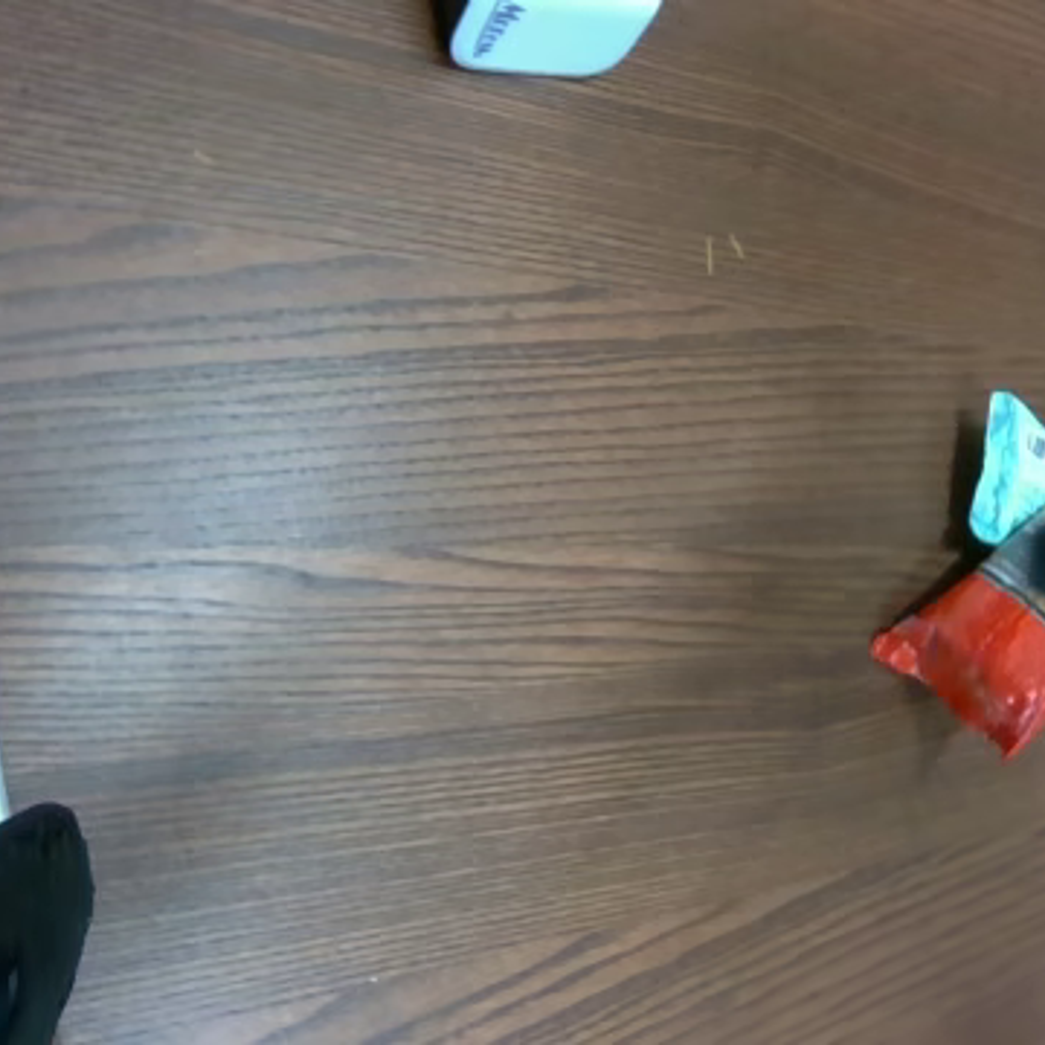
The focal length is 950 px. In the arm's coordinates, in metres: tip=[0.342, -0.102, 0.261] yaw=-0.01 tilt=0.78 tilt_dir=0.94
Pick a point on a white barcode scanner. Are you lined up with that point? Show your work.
White barcode scanner: pixel (596, 42)
Going straight down, the gripper lands at: (176, 719)
Gap right in the image ≈ 0.146 m
Gap up in the image ≈ 0.290 m
Image right, in the arm's axes = (cos(yaw), sin(yaw)) = (cos(-0.01), sin(-0.01)) = (1.000, -0.010)
Image up, in the arm's axes = (-sin(yaw), cos(yaw)) = (0.010, 1.000)
Move = gap right × image right + gap up × image up = 0.146 × (1.000, -0.010) + 0.290 × (0.010, 1.000) = (0.149, 0.289) m
New position = tip + move = (0.342, -0.102) + (0.149, 0.289) = (0.491, 0.187) m
Distance to move = √(0.149² + 0.289²) = 0.325 m
Lined up (within 0.02 m)? 0.325 ≥ 0.02, so no
